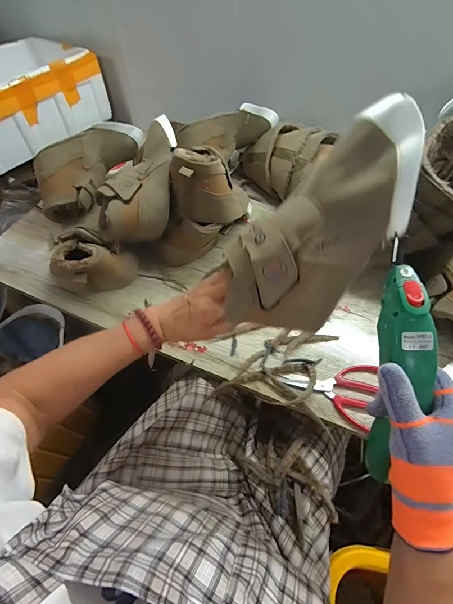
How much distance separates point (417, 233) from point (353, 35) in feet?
2.024

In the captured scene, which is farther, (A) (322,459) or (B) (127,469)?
(A) (322,459)

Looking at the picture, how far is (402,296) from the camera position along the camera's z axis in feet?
0.876

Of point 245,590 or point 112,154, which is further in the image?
point 112,154

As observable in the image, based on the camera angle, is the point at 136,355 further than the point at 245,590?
Yes

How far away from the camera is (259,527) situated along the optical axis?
0.443 metres

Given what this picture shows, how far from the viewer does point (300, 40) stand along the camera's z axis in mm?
828

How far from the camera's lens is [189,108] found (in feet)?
3.139

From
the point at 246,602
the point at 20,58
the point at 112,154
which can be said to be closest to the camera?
the point at 246,602

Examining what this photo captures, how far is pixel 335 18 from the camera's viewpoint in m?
0.790

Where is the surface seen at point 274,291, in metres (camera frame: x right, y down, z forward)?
(0.052, -0.011, 0.337)

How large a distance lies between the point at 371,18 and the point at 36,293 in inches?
40.50

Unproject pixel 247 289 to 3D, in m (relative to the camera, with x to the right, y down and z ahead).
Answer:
(0.023, -0.014, 0.345)

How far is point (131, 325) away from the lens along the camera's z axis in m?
0.407

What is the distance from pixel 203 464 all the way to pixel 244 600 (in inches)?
11.05

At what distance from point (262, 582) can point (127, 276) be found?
0.507 meters

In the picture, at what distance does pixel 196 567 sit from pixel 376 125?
1.303 feet

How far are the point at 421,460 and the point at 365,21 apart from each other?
1019 mm

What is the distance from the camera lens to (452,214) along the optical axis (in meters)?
0.510

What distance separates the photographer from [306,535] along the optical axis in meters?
0.430

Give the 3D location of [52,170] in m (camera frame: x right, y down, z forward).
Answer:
(-0.355, -0.269, 0.640)

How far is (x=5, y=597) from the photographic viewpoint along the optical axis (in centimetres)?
16.0

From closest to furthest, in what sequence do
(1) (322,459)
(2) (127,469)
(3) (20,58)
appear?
(2) (127,469)
(1) (322,459)
(3) (20,58)
